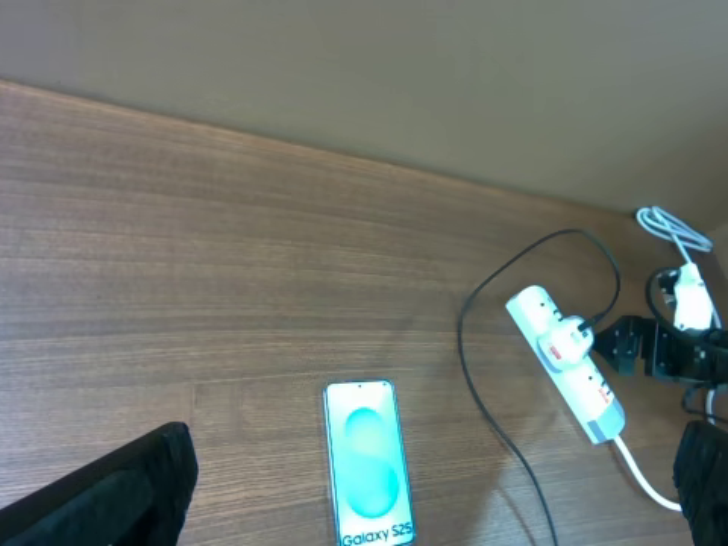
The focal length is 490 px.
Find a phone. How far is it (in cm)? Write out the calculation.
Location: (367, 460)
Edge pixels: (330, 469), (403, 459)
Apparent span = √((403 − 330)² + (469 − 459)²) = 74 px
Actual span ≈ 6.9 cm
Distance from the camera = focal length × actual span / apparent span = 490 × 6.9 / 74 = 45.7 cm
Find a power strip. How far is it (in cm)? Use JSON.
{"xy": [580, 381], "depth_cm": 59.8}
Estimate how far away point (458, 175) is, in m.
0.698
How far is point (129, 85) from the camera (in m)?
0.474
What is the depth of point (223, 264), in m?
0.466
